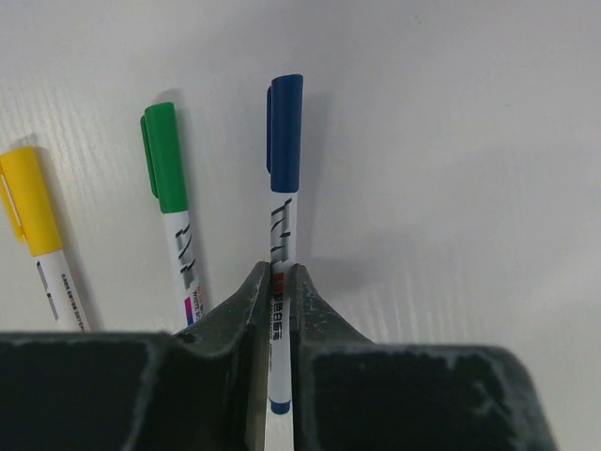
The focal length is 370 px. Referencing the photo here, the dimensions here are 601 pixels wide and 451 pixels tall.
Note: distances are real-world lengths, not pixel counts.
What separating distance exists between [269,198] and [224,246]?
0.03 meters

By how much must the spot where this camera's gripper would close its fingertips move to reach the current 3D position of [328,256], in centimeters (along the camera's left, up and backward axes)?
(-1.1, 0.6, -1.1)

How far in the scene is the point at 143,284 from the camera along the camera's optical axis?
0.15m

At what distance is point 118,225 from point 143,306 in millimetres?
36

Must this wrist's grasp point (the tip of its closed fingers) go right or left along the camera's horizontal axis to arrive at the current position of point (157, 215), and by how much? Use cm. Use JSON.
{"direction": "left", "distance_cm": 6.0}

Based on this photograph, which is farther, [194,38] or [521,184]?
[521,184]

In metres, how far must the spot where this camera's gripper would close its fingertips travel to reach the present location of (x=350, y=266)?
0.03

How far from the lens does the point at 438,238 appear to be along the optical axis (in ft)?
0.54

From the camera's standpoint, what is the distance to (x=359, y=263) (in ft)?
0.53

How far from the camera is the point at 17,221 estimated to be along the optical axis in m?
0.14

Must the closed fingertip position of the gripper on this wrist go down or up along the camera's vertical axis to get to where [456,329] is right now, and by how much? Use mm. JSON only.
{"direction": "down", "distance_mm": 29}

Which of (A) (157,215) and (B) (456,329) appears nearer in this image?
(A) (157,215)

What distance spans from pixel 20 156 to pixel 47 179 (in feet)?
0.04

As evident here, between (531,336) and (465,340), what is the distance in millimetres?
34

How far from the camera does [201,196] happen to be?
15.2 centimetres

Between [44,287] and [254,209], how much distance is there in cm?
8.9

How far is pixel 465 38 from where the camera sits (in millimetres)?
152

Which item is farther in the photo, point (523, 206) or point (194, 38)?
point (523, 206)

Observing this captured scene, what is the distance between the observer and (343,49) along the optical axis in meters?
0.15

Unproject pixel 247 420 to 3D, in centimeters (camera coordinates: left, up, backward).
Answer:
(0.9, -3.5, -6.6)

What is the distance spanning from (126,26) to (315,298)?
0.12 metres

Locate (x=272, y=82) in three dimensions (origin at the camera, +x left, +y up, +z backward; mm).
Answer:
(10, 53, -134)

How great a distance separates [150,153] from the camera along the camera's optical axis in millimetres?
143

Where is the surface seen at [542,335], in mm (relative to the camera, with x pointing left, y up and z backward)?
(-118, -52, -176)

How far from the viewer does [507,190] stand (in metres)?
0.16
